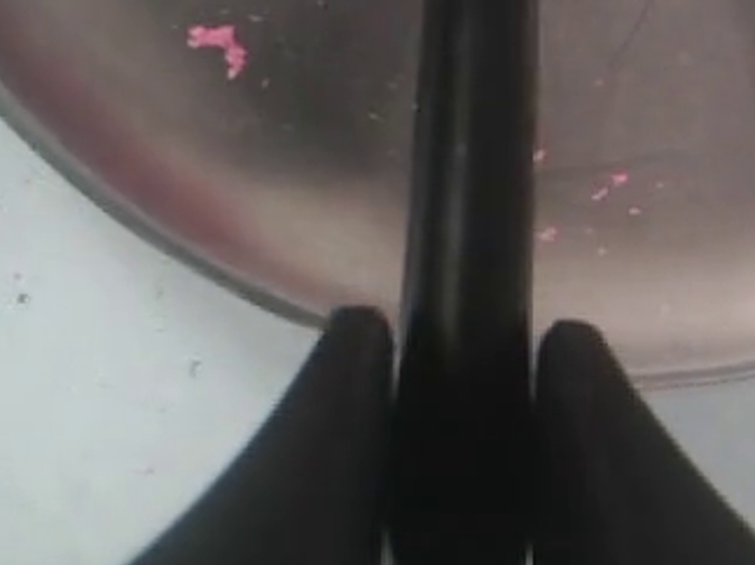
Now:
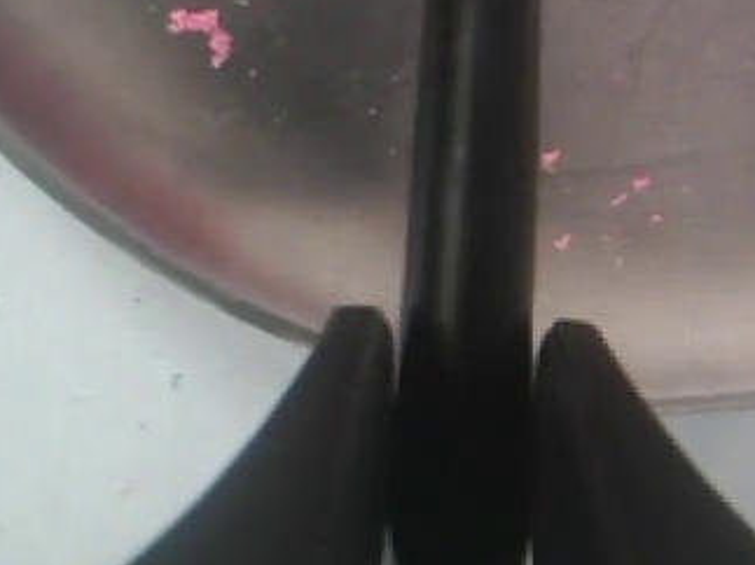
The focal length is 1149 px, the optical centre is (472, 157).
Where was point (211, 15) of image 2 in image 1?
[227, 31]
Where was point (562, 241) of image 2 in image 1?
[548, 233]
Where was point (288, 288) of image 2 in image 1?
[299, 275]
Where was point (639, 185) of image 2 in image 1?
[618, 181]
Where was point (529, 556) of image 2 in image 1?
on the gripper
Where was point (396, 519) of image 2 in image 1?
on the gripper
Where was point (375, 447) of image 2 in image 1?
on the gripper
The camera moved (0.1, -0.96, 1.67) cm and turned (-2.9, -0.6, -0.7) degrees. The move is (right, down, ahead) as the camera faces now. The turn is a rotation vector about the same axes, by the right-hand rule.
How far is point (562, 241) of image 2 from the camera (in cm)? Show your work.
Same point in image 1: (548, 233)
Lens distortion: small
Corrected for the turn = (548, 233) rotated by (2.9, 0.6, 0.7) degrees = (559, 176)
Shift in y = 176 − 241 = -65 px
Pixels from centre = 176 − 157 = 19 px
Depth = (focal length × move down − pixels from centre × move ahead) ÷ shift = (1149 × (-0.96) − 19 × 1.67) ÷ (-65) = (-1103.04 − 31.73) ÷ (-65) = -1134.77 ÷ (-65) = 17.5 cm
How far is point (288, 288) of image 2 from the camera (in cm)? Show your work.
Same point in image 1: (299, 275)
Lens distortion: small
Corrected for the turn = (299, 275) rotated by (2.9, 0.6, 0.7) degrees = (311, 214)
Shift in y = 214 − 288 = -74 px
Pixels from centre = 214 − 157 = 57 px
Depth = (focal length × move down − pixels from centre × move ahead) ÷ shift = (1149 × (-0.96) − 57 × 1.67) ÷ (-74) = (-1103.04 − 95.19) ÷ (-74) = -1198.23 ÷ (-74) = 16.2 cm
